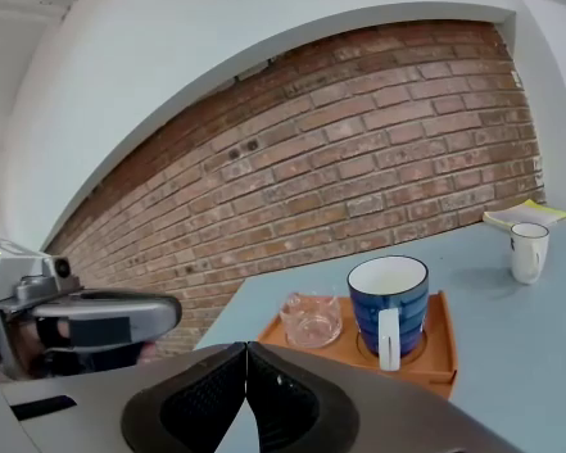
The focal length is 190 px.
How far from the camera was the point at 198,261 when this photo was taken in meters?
0.751

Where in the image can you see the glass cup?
[311, 320]

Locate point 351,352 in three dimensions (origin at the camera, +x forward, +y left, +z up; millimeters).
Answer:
(197, -85, -143)

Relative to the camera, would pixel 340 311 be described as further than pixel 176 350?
No

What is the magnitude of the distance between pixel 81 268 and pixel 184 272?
115.1 centimetres

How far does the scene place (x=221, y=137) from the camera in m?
0.625

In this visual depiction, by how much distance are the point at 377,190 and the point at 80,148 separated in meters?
1.233

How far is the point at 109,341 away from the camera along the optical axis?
0.252ft

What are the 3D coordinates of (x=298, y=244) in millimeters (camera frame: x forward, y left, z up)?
(661, -53, -60)

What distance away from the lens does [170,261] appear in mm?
782

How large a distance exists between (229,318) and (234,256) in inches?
11.42

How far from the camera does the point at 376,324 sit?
15.8cm

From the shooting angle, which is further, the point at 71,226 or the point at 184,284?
the point at 71,226

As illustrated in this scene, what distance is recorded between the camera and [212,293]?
77.6 centimetres

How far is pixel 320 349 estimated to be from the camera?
21.3cm

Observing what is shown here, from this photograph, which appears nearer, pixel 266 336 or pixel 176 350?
pixel 266 336

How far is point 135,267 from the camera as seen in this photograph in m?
0.843

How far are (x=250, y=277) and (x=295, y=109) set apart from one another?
0.596 m
